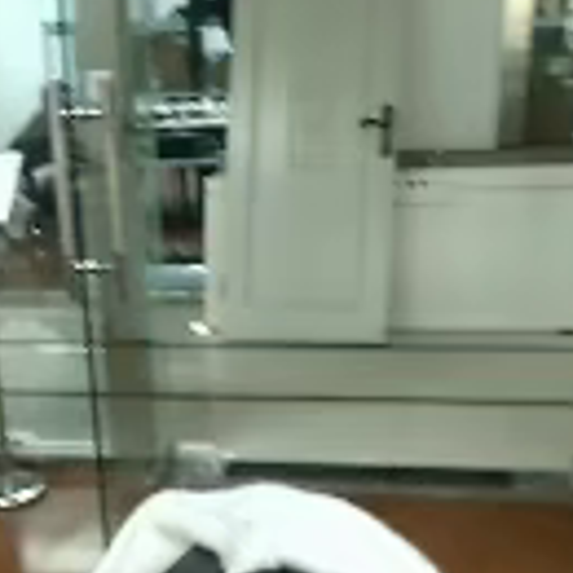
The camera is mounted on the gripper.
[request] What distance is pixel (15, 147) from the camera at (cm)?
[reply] about 202.2 cm
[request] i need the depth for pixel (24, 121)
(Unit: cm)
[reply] about 200.9 cm
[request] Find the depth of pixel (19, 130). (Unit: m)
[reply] about 2.013 m
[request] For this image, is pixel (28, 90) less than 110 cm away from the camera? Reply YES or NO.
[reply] NO
